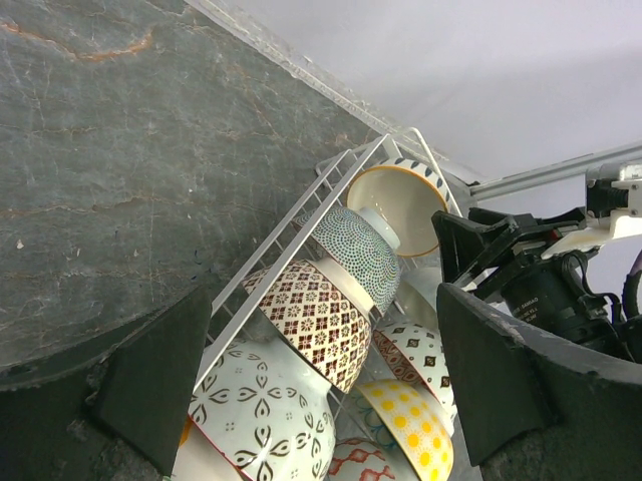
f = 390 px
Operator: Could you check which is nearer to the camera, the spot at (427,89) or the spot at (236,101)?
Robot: The spot at (236,101).
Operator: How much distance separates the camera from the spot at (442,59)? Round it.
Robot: 0.47 meters.
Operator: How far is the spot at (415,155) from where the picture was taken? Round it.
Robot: 0.70 meters.
